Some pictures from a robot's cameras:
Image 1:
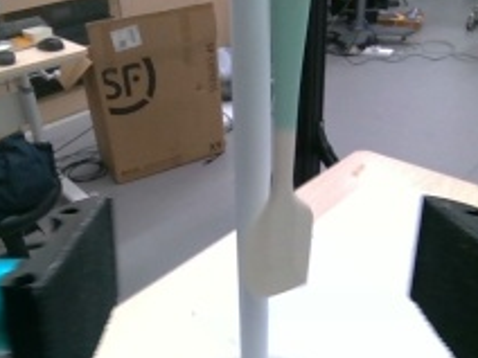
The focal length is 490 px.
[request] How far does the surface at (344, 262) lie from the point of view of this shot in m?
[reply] approx. 0.62 m
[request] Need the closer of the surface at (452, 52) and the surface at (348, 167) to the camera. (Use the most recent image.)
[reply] the surface at (348, 167)
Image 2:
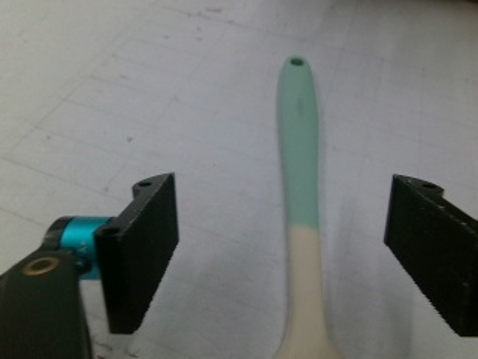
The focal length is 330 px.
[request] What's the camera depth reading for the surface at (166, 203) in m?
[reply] approx. 0.09 m
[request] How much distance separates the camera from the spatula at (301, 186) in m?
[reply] approx. 0.13 m
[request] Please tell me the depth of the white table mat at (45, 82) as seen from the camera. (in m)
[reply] approx. 0.17 m
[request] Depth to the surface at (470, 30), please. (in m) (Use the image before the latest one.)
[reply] approx. 4.23 m
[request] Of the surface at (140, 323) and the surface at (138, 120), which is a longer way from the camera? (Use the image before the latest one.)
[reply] the surface at (138, 120)
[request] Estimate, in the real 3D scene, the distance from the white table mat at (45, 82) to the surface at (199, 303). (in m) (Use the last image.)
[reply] approx. 0.14 m
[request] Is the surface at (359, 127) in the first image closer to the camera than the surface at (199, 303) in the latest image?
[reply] nope
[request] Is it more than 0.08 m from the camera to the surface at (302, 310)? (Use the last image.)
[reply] yep
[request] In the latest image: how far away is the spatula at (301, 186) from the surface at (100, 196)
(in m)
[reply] approx. 0.08 m
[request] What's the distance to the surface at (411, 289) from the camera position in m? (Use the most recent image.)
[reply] approx. 0.11 m
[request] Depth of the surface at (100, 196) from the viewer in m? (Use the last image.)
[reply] approx. 0.13 m
